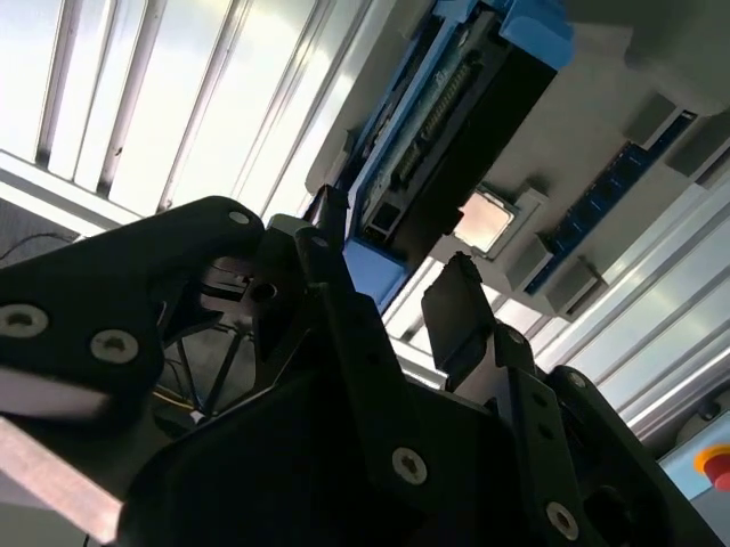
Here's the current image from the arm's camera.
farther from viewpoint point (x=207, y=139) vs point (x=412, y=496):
Point (x=207, y=139)
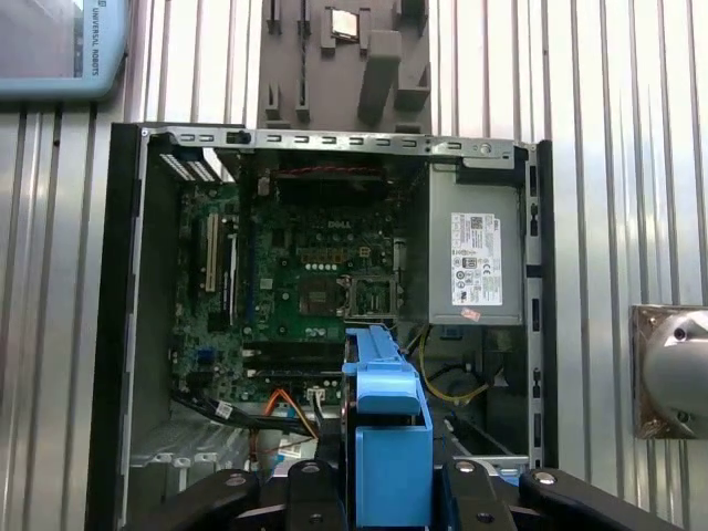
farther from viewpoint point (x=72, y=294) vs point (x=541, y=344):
Point (x=72, y=294)
